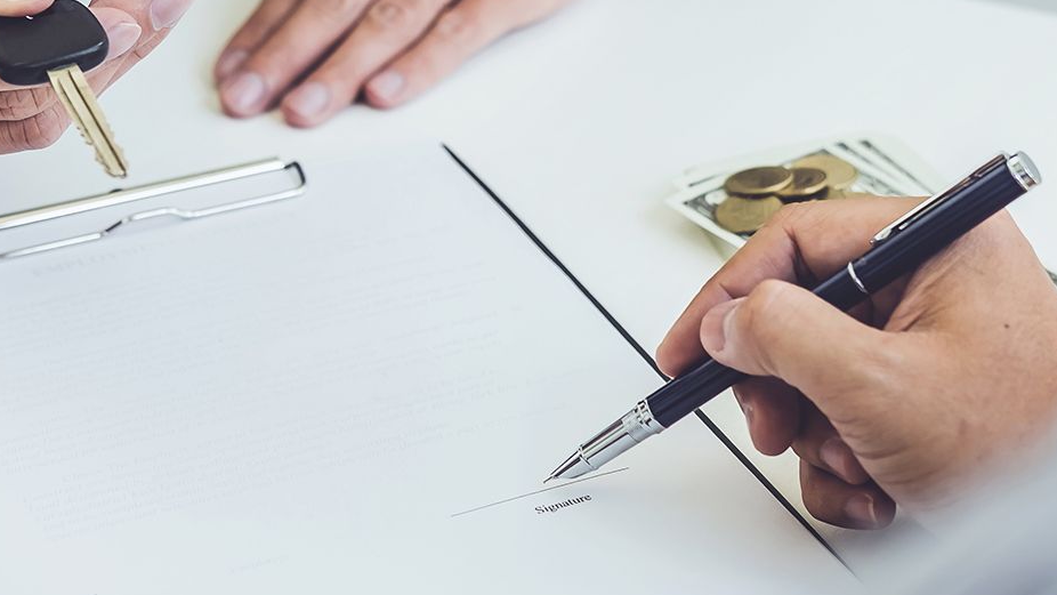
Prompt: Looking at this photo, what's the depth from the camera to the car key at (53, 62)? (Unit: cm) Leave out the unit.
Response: 45.8

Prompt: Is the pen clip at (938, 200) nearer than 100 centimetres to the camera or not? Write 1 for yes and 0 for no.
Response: 1

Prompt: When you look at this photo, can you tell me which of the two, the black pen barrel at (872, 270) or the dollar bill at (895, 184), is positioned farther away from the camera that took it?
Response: dollar bill

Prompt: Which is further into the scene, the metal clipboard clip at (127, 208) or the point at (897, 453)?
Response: metal clipboard clip at (127, 208)

